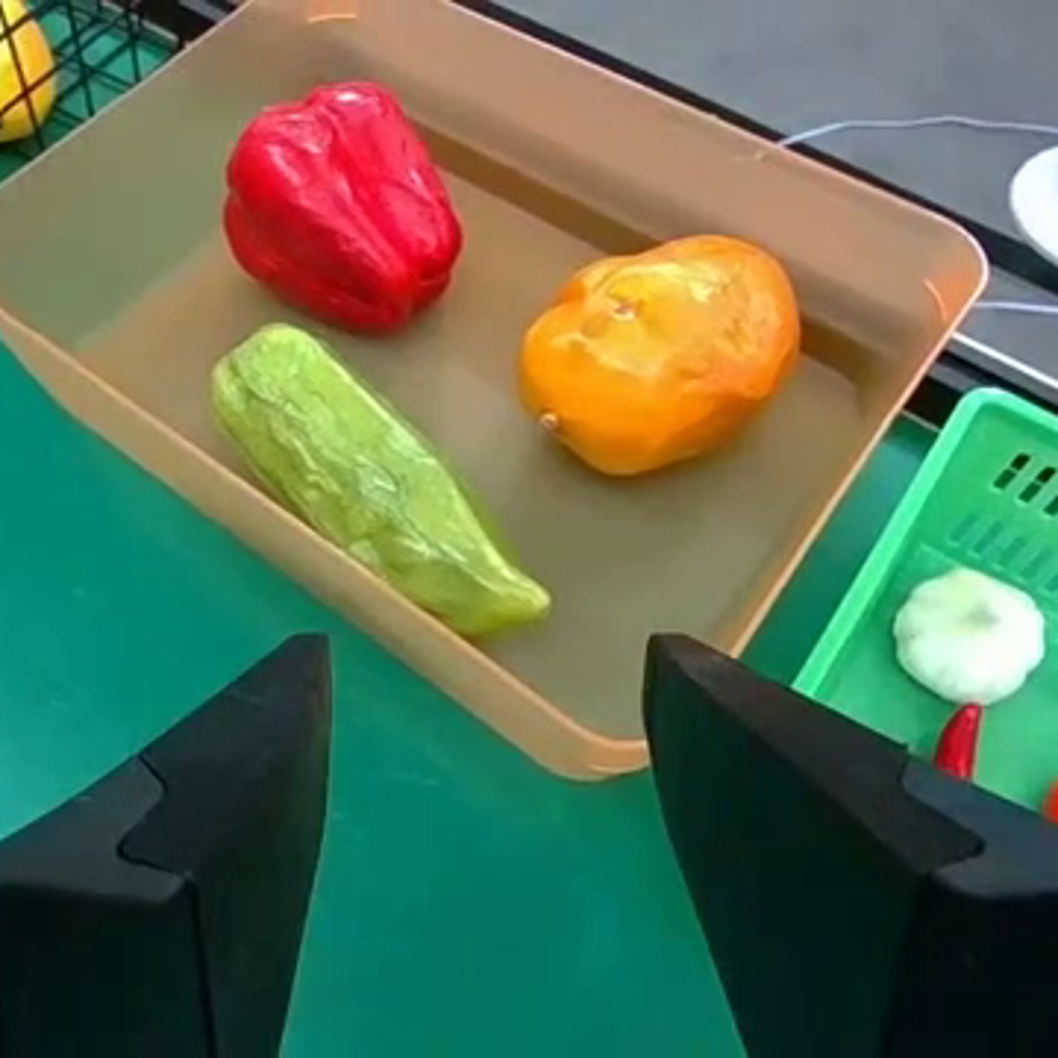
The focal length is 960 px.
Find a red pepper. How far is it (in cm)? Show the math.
Pixel: (345, 236)
Opposite edges: (283, 108), (393, 328)
Size in pixels = √((393 - 283)² + (328 - 108)²) = 246 px
Real size ≈ 7.7 cm
Depth = focal length × real size / size in pixels = 960 × 7.7 / 246 = 30.0 cm
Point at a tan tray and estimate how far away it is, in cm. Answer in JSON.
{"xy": [592, 171], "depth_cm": 33.9}
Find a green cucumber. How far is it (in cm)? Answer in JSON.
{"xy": [351, 468], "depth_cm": 26.0}
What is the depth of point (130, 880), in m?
0.06
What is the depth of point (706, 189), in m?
0.31
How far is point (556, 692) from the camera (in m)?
0.27
